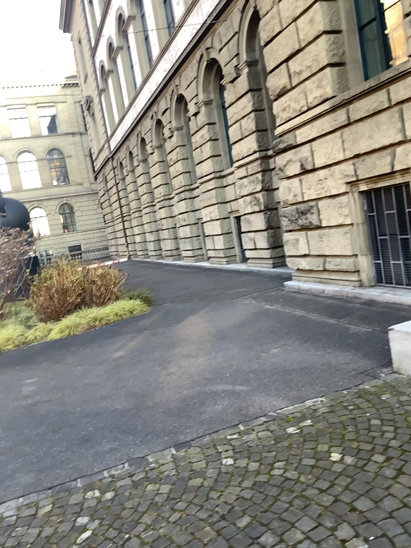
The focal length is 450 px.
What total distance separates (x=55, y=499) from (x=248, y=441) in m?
1.38

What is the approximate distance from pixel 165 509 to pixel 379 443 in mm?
1436

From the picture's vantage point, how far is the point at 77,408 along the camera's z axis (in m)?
4.55

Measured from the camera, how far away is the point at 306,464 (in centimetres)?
287

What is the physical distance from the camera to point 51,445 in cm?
386

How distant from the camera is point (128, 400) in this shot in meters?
4.55

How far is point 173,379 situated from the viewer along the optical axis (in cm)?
498

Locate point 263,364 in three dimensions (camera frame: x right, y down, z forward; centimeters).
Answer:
(64, 105, 495)

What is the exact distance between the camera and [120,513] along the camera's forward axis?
8.96 ft

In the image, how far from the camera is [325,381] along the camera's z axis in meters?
4.17

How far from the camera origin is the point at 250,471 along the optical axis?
2914mm

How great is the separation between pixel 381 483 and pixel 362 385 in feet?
4.59

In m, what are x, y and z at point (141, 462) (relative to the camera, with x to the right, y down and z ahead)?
(-0.46, 1.41, 3.30)

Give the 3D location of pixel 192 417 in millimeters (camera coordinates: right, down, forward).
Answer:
(-102, 1293, 3920)

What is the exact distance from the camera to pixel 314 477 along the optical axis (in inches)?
107
